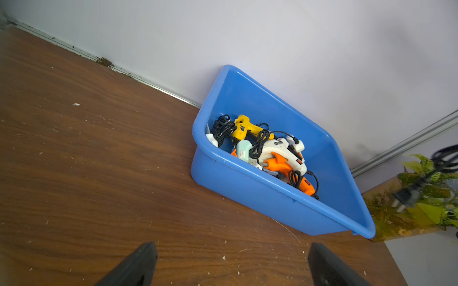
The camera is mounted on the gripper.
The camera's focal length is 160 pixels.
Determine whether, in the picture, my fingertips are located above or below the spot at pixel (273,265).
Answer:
above
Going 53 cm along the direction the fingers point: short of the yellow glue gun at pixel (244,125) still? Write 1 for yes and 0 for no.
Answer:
0
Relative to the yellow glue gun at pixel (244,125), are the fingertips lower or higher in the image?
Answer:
lower
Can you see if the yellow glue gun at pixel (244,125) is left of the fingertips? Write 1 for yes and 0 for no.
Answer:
0
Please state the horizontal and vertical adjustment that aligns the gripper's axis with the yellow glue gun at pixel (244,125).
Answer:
right 3.8 cm; down 3.7 cm
